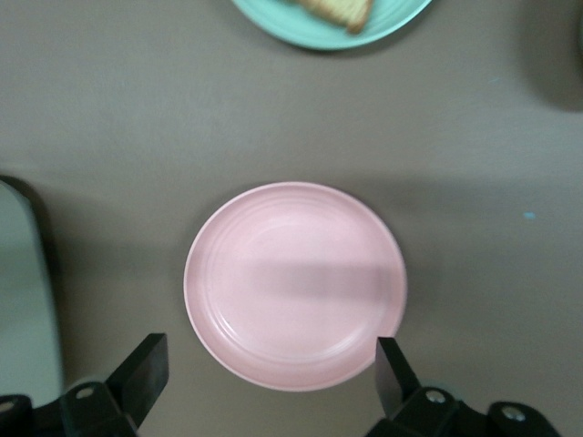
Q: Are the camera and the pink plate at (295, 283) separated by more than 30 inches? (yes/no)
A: no
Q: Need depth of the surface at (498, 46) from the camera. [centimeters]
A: 29.5 centimeters
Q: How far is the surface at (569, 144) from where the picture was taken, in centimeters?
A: 30.9 centimeters
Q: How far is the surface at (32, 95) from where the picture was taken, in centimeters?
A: 30.9 centimeters
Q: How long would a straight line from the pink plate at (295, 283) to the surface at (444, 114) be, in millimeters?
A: 203 millimeters
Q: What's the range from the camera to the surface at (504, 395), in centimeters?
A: 35.5 centimeters
